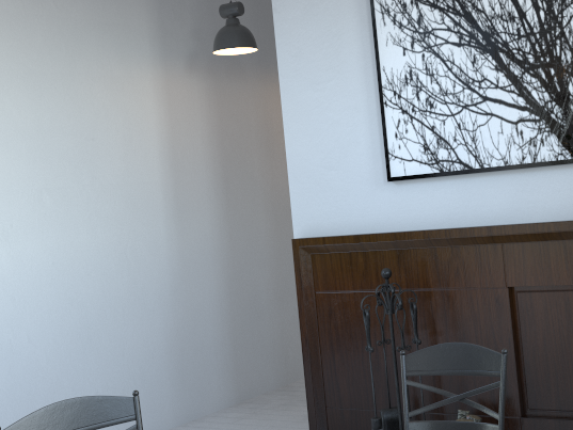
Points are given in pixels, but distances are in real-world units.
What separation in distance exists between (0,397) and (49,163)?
4.48 ft

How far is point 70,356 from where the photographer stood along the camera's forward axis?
587 centimetres

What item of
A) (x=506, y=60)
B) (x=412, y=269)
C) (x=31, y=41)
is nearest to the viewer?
(x=506, y=60)

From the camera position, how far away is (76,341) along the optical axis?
19.4ft

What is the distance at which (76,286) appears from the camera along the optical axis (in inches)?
233

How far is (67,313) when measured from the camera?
231 inches

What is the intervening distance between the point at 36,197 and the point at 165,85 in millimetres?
1357

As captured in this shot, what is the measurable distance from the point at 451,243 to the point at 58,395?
2.54 m

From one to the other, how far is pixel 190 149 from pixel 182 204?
40cm

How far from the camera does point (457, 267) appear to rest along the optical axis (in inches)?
192

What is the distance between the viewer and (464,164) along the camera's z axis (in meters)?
4.80

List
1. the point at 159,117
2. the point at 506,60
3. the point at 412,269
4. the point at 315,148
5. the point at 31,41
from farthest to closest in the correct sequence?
the point at 159,117 > the point at 31,41 > the point at 315,148 > the point at 412,269 > the point at 506,60

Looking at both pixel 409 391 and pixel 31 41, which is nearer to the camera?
pixel 409 391

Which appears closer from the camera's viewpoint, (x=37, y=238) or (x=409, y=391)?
(x=409, y=391)

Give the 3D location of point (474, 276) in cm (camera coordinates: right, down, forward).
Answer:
(96, 32, 482)

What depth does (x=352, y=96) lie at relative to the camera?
17.1ft

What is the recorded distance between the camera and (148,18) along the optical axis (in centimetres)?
654

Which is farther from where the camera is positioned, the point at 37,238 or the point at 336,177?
the point at 37,238

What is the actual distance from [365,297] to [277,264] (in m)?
2.70

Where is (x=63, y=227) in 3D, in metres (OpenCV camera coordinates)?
(-1.34, 0.07, 5.87)

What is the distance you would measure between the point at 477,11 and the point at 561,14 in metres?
0.45

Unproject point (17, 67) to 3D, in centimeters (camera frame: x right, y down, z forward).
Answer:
(-157, -87, 567)

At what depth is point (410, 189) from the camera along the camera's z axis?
5.04 meters
